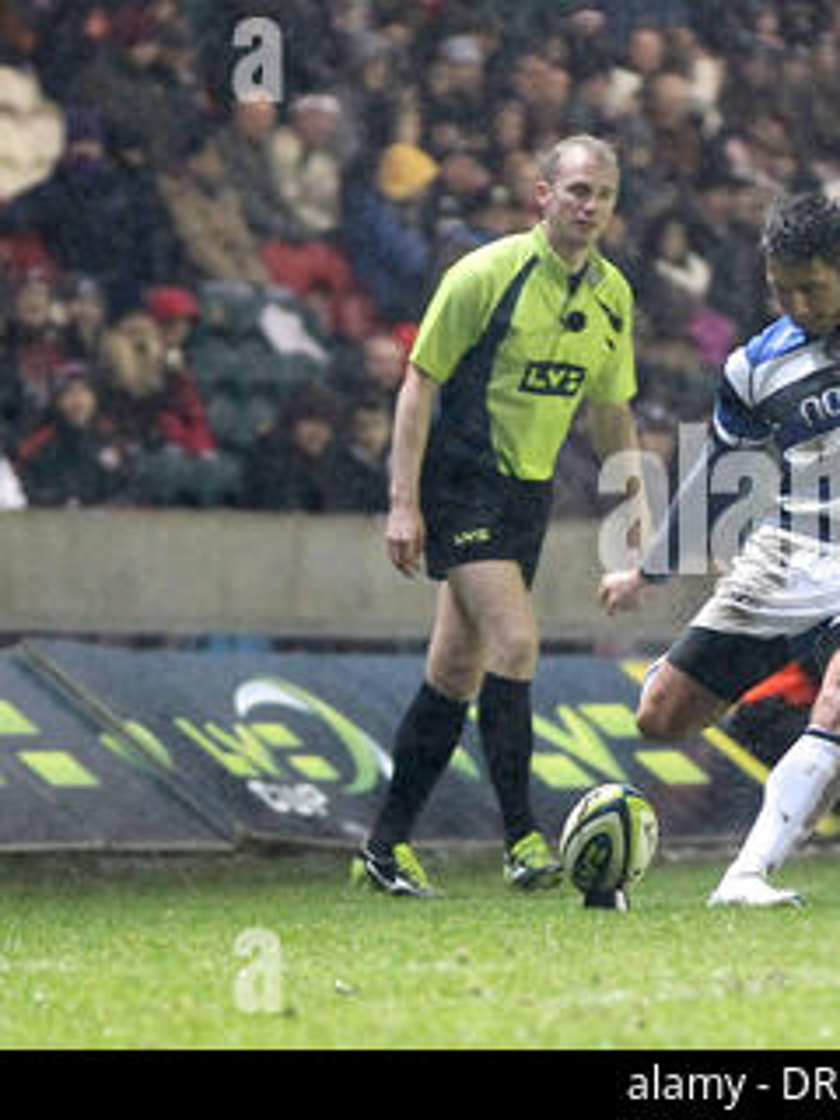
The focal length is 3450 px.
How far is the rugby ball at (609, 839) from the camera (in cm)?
935.9
